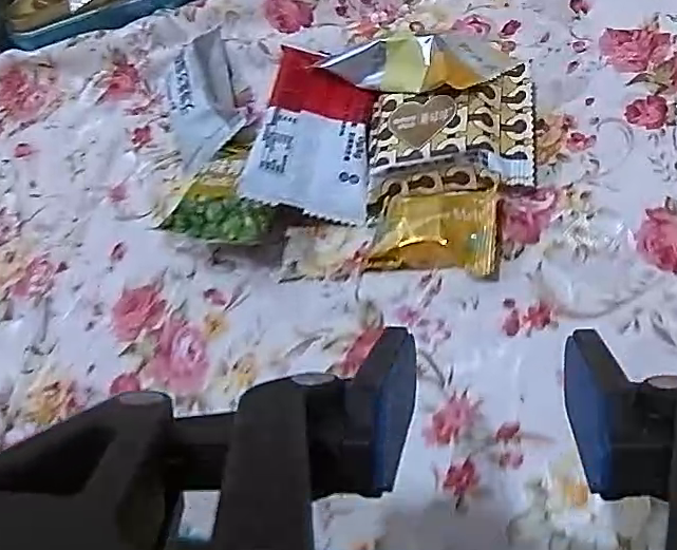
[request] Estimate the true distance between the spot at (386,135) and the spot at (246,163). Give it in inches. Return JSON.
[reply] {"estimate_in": 2.1}
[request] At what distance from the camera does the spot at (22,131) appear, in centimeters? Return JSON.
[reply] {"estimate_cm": 43.0}
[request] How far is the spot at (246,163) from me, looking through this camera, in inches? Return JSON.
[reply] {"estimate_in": 11.7}
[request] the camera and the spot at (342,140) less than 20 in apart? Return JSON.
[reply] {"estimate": true}
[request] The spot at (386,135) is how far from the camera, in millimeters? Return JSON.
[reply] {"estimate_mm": 292}
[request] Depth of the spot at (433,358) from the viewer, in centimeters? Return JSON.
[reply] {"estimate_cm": 26.3}
